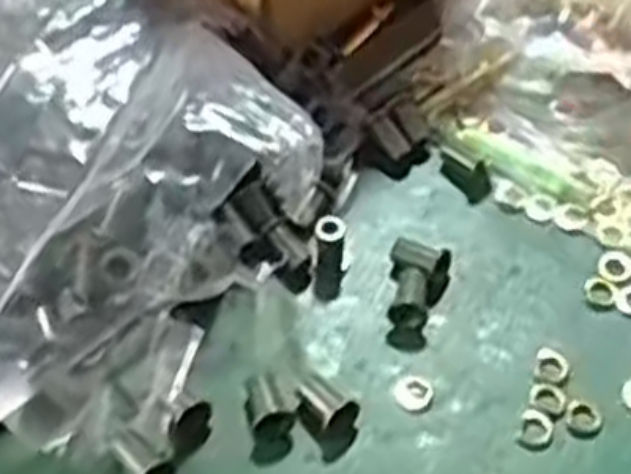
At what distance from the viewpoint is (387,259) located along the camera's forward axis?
1.421 feet

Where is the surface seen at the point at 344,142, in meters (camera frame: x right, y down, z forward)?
(0.012, -0.039, 0.470)

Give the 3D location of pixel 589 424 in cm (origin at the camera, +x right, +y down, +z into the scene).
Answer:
(9.3, 6.4, 38.7)

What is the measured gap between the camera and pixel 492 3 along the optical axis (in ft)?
1.519

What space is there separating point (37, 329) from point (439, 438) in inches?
5.71

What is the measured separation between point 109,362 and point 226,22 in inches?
5.67

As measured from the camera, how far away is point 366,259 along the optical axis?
43.8 cm

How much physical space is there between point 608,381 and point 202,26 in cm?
20.0

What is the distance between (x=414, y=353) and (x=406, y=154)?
0.091 meters

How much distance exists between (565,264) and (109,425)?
179mm

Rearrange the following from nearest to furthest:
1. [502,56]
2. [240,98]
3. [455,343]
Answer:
1. [240,98]
2. [455,343]
3. [502,56]

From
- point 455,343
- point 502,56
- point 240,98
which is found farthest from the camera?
point 502,56

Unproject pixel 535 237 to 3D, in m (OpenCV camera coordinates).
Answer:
(0.085, 0.000, 0.439)

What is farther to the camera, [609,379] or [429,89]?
[429,89]

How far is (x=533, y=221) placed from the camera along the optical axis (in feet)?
1.455

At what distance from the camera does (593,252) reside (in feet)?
1.420

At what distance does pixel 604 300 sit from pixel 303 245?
0.114 m

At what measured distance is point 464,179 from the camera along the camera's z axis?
0.457 metres

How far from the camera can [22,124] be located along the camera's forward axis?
41.0cm

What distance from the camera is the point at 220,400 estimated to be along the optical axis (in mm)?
393

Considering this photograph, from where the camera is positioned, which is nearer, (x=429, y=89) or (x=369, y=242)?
(x=369, y=242)

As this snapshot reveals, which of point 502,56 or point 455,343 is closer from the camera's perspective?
point 455,343

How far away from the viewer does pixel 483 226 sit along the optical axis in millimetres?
444
